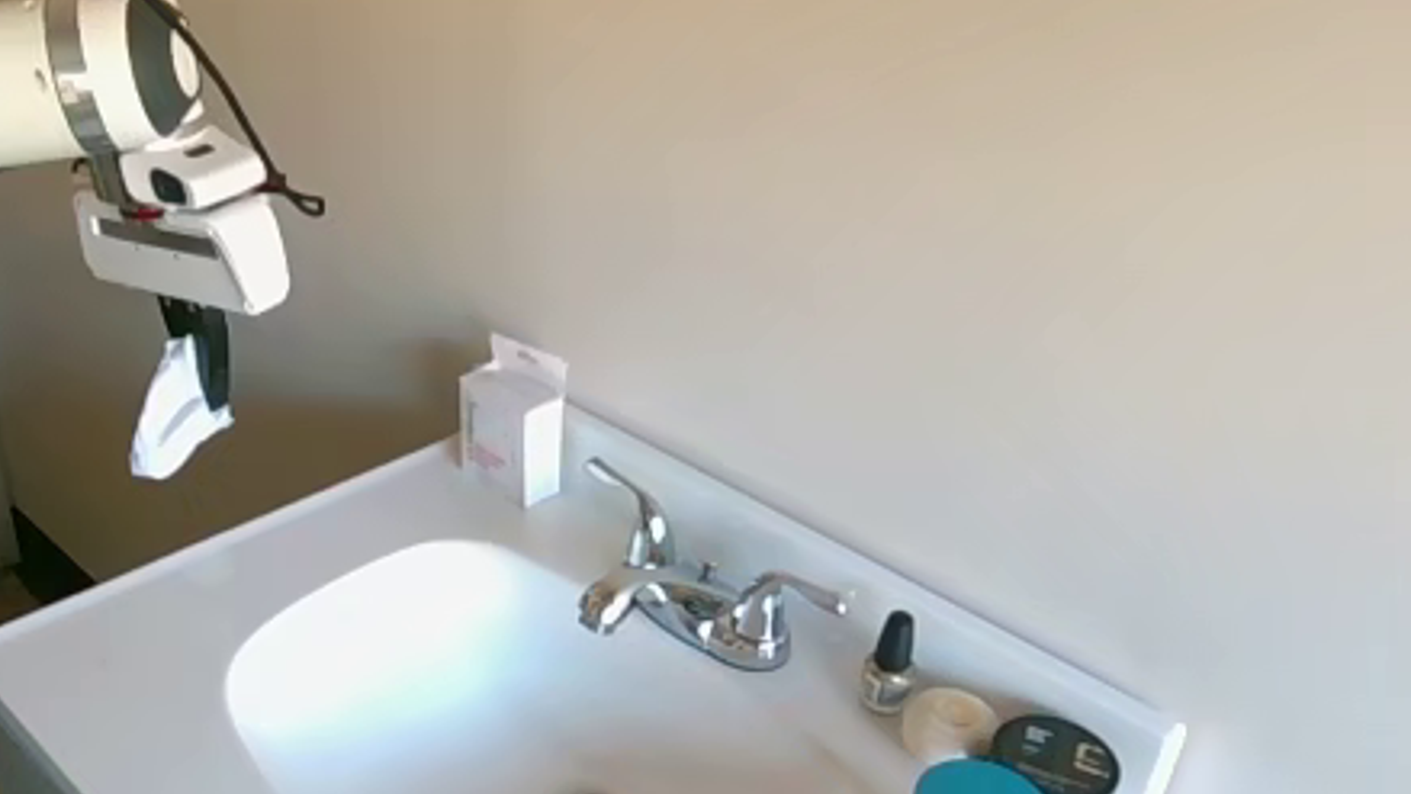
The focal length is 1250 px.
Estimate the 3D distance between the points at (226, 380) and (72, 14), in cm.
31.1
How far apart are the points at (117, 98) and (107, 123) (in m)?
0.018
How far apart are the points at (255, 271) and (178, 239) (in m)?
0.073
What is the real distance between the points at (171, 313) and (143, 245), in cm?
5.6
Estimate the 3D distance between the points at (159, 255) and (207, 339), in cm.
7.0
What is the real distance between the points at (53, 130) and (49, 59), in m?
0.041
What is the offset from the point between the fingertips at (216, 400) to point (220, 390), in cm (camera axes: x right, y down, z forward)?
0.6, -0.6, -1.2
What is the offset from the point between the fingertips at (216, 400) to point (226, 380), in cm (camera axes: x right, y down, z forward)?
1.1, -1.4, -1.1
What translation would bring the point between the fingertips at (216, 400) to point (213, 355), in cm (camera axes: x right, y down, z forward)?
0.6, -3.1, -3.4
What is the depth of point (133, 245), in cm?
92.5
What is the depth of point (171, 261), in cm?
90.5
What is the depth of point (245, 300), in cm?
87.0
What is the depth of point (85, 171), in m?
0.943
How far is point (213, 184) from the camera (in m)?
0.834
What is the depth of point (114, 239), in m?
0.937
